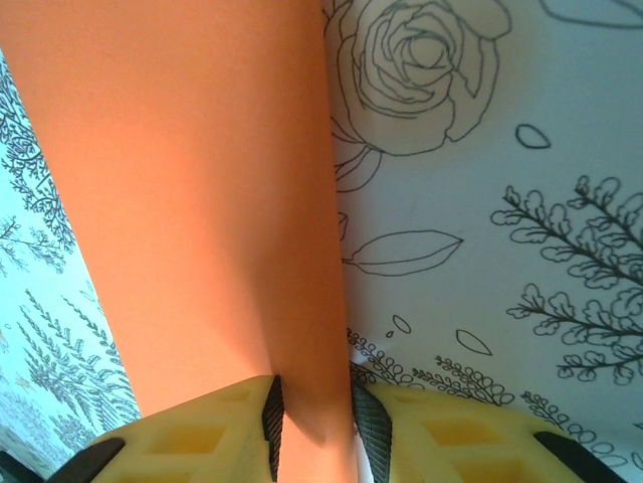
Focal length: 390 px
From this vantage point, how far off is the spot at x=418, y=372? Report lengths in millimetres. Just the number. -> 80
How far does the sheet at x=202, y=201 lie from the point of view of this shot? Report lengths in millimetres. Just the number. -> 83
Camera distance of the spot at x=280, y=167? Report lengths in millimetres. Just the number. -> 69
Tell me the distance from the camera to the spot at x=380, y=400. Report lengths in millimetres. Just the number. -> 78
